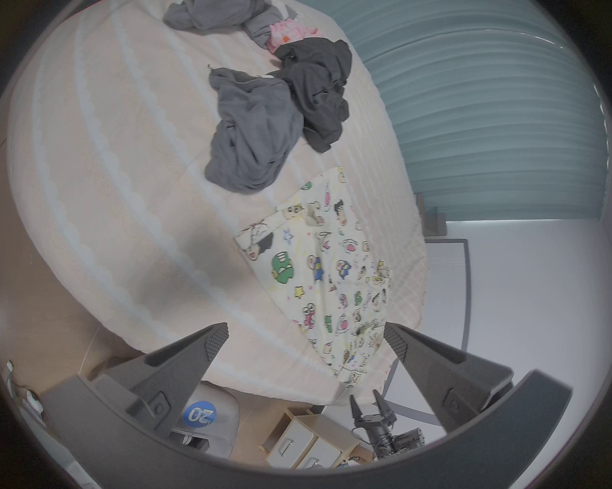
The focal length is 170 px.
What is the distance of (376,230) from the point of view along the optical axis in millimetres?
541

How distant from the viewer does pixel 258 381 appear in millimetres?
222

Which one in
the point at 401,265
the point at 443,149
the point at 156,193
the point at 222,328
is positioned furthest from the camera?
the point at 443,149

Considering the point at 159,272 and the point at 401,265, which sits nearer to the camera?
the point at 159,272

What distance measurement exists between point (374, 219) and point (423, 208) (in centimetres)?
141.1

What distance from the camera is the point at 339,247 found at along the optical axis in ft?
1.226

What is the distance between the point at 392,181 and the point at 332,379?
2.783 ft

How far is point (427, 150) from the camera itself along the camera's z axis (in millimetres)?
1115

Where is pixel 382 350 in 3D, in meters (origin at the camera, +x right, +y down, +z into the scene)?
(0.345, 0.475, 0.624)

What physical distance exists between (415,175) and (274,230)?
5.602 feet

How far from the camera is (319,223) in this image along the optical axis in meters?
0.314

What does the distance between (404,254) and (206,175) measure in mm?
934

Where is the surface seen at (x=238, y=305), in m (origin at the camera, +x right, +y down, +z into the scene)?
(-0.089, 0.082, 0.205)

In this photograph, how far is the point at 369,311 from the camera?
510 millimetres

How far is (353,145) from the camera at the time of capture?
17.84 inches

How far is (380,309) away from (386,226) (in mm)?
325

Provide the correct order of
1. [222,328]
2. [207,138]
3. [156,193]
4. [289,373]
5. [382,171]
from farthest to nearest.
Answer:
1. [382,171]
2. [289,373]
3. [207,138]
4. [156,193]
5. [222,328]

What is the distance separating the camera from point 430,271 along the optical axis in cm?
119.9

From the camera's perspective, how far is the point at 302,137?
29.8 centimetres

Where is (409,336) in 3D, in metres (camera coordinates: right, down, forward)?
(0.050, 0.044, 0.065)

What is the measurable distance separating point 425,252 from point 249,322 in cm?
119.1

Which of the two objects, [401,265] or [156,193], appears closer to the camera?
[156,193]

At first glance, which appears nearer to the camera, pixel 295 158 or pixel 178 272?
pixel 178 272
